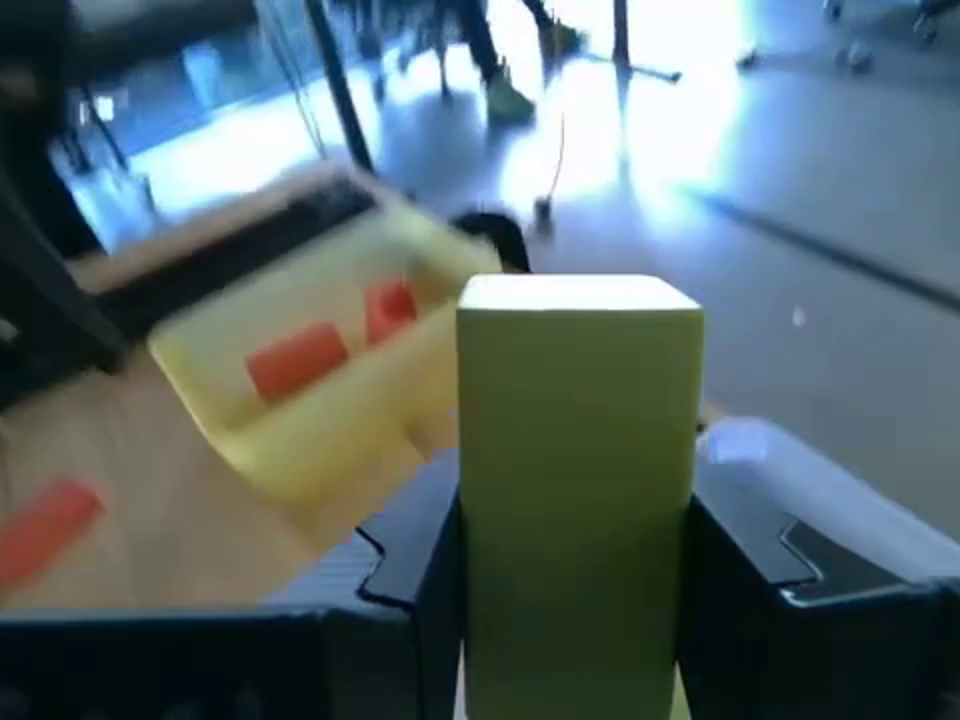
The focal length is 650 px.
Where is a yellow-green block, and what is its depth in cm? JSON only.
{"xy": [581, 343], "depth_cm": 7.5}
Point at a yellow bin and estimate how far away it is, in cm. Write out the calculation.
Position in the image: (301, 443)
Edge pixels: (206, 438), (489, 249)
Apparent size = √((489 - 206)² + (438 - 249)²) = 340 px
Physical size ≈ 19.3 cm
Distance = focal length × physical size / apparent size = 650 × 19.3 / 340 = 36.9 cm
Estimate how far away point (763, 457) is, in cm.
27.3
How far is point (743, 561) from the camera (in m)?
0.067
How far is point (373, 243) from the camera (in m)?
0.465
